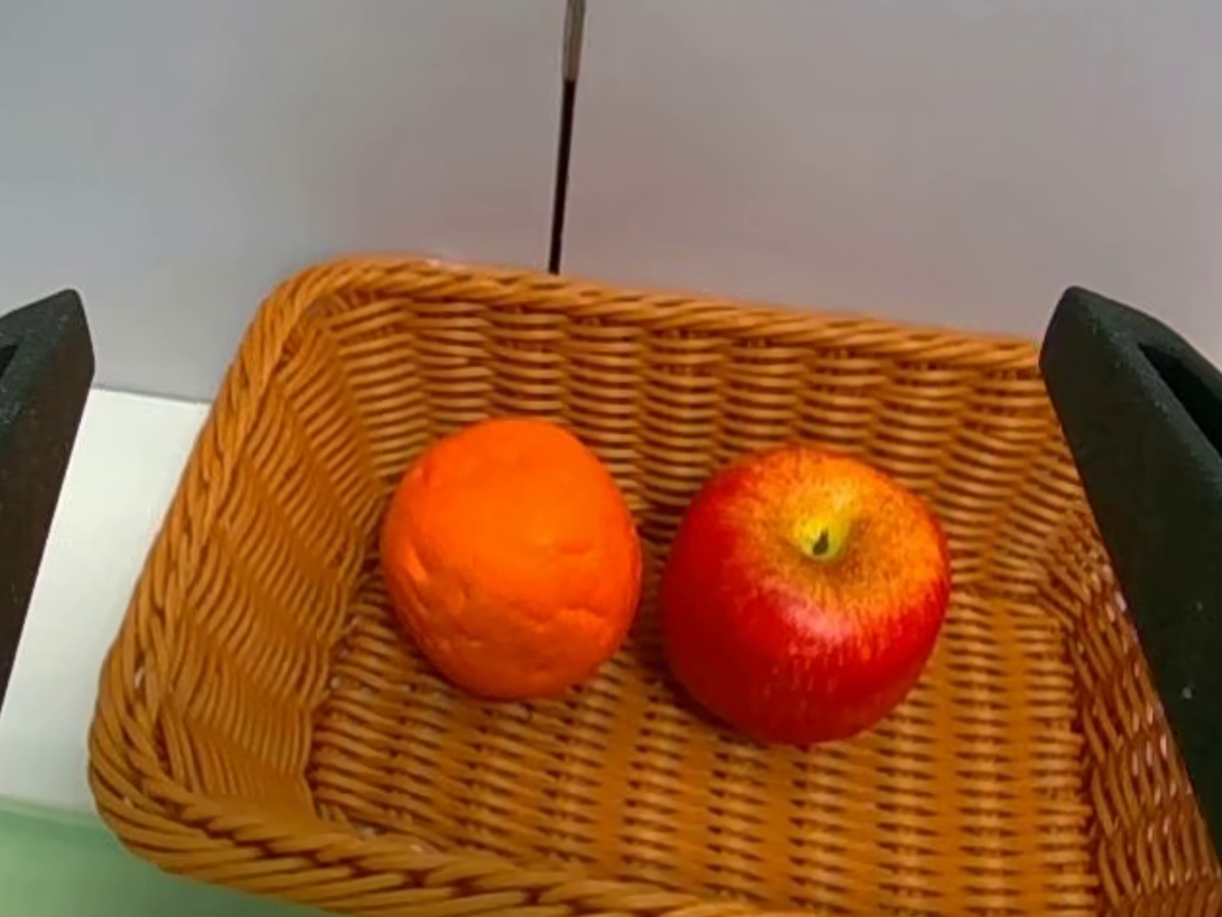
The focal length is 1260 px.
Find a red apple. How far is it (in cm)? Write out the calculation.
Pixel: (805, 593)
Opposite edges: (746, 736), (859, 459)
Span in pixels = sqrt((859 - 746)^2 + (736 - 459)^2) = 299 px
True span: about 8.2 cm
Distance from the camera = focal length * true span / span in pixels = 1260 * 8.2 / 299 = 34.6 cm
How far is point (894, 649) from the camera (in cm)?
31.9
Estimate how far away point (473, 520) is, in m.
0.329
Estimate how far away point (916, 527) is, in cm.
33.4
